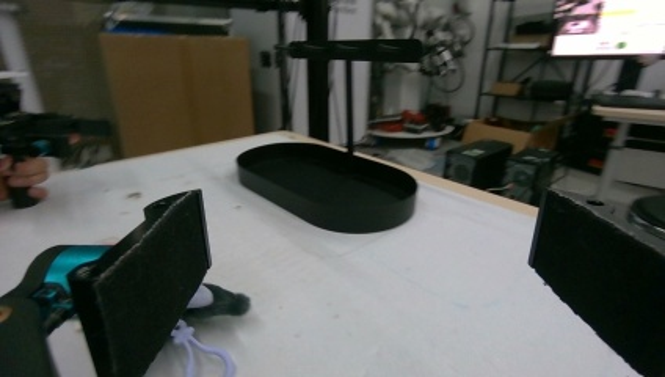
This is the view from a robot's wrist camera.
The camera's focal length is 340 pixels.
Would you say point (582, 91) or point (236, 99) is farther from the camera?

Point (582, 91).

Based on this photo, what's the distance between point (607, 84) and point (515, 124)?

0.68 m.

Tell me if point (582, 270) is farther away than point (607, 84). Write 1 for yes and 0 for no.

0

